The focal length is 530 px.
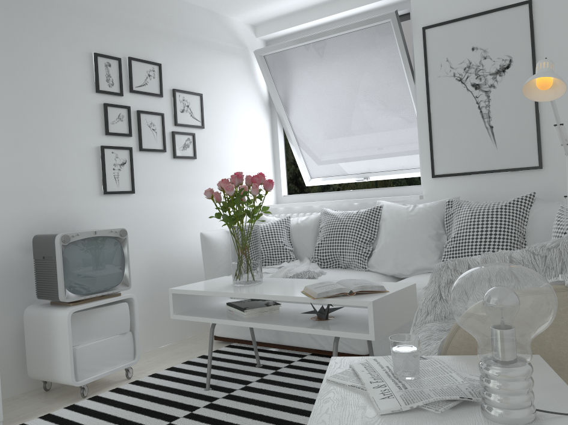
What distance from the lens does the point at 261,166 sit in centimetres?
463

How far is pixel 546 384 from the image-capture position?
1113 millimetres

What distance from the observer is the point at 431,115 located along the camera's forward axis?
3.76 m

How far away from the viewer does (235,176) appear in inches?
107

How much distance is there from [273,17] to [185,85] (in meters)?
1.07

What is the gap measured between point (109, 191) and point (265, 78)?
6.08ft

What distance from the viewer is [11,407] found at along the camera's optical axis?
2.69 meters

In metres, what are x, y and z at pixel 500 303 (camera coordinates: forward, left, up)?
(0.89, -0.36, -0.15)

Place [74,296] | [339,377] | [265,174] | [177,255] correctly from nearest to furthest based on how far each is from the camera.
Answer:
[339,377], [74,296], [177,255], [265,174]

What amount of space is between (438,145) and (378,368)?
278cm

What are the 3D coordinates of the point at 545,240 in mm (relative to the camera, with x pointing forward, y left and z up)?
(2895, -1422, -150)

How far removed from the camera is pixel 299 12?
14.3 ft

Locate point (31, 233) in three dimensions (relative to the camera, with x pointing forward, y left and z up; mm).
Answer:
(2964, 1397, -116)

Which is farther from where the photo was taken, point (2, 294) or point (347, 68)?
point (347, 68)

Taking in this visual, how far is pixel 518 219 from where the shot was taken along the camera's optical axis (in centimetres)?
301

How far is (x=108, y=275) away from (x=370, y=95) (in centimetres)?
246

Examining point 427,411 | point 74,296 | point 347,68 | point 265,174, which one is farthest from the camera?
point 265,174

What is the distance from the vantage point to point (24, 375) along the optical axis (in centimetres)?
291

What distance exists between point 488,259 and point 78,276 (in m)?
1.99

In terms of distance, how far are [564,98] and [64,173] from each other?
3056mm

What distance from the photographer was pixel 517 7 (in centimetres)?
339

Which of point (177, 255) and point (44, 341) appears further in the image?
point (177, 255)

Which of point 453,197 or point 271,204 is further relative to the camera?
point 271,204
